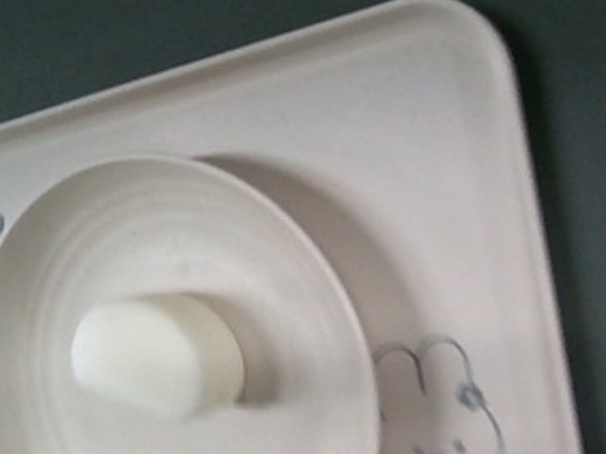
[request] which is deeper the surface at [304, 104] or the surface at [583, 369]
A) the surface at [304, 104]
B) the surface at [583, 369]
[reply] A)
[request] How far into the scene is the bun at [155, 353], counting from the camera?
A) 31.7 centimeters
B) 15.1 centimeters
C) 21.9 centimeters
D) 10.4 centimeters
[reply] A)
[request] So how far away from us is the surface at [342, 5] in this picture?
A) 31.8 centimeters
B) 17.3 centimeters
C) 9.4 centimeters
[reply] A)
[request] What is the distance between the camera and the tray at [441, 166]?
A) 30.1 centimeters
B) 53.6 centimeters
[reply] A)
